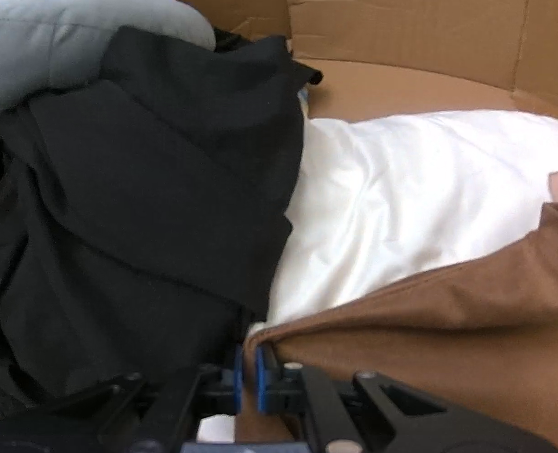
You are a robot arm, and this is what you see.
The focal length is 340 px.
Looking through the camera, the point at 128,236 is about 5.9 inches away.
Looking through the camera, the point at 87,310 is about 5.7 inches away.
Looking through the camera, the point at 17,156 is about 6.3 inches away.
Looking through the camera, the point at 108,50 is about 6.6 inches away.
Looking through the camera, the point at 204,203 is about 6.4 inches away.
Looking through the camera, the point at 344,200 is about 8.1 inches away.
